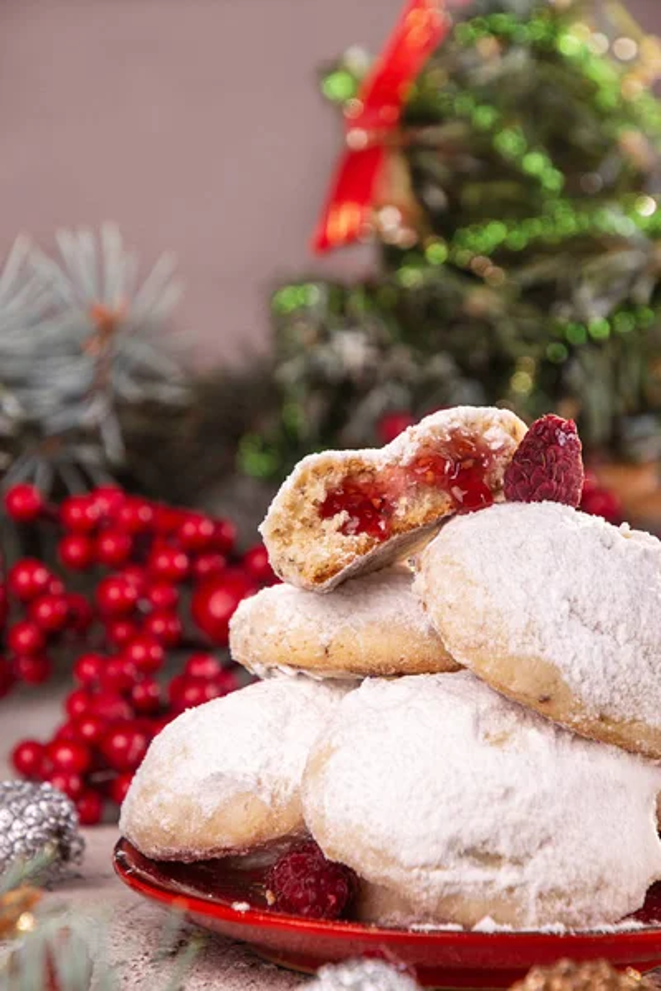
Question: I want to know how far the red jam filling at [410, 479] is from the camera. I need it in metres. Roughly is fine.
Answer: Estimated at 0.42 m.

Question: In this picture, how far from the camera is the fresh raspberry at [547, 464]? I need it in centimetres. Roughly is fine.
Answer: Depth: 42 cm.

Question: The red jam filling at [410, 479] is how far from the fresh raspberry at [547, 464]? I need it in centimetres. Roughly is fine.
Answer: approx 3 cm

